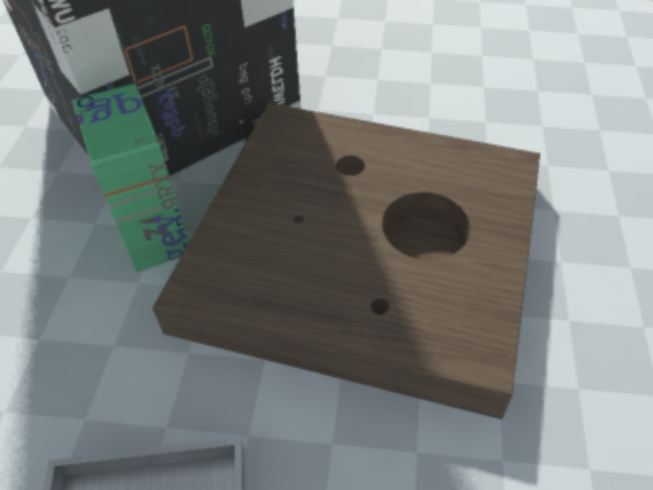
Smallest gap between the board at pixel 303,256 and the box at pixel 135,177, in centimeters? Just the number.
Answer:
0.5
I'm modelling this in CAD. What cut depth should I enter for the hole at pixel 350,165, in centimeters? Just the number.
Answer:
0.7
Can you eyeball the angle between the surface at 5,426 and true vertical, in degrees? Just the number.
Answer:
90
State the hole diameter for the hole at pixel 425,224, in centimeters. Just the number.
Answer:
3.5
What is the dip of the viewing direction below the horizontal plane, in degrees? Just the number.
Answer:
52
